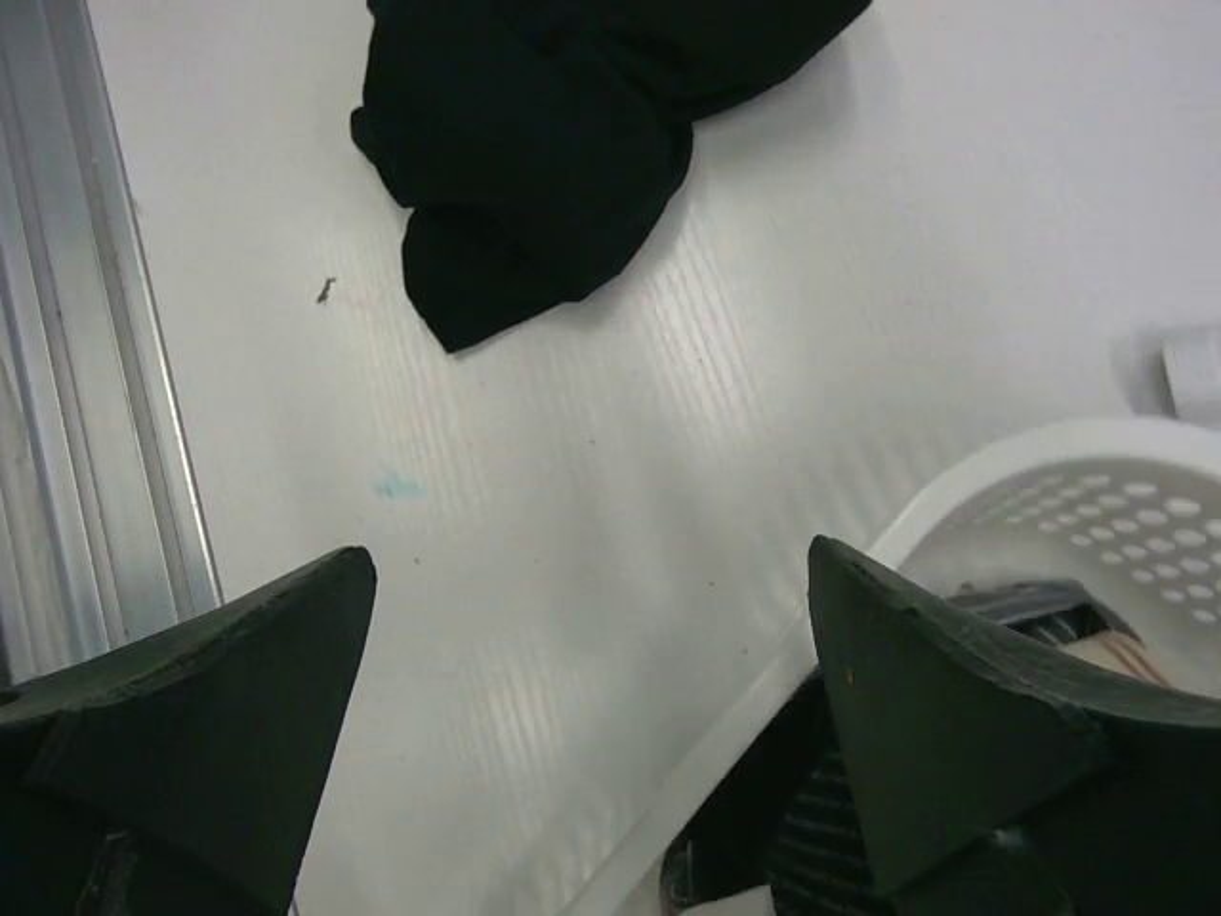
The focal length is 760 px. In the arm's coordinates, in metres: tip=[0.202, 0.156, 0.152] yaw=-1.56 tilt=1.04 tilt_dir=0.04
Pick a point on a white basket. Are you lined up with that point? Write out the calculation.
White basket: at (1103, 504)
Spot straight below the gripper: (622, 573)
Gap right in the picture ≈ 0.144 m
Gap up in the picture ≈ 0.015 m
Picture right, in the arm's axes = (cos(yaw), sin(yaw)) = (cos(-1.56), sin(-1.56)) = (0.011, -1.000)
Picture up, in the arm's axes = (-sin(yaw), cos(yaw)) = (1.000, 0.011)
Move = gap right × picture right + gap up × picture up = 0.144 × (0.011, -1.000) + 0.015 × (1.000, 0.011) = (0.017, -0.144) m
Target = tip + move = (0.202, 0.156) + (0.017, -0.144) = (0.219, 0.012) m
Distance to move = √(0.017² + (-0.144)²) = 0.145 m
Lined up (within 0.02 m)? 0.145 ≥ 0.02, so no
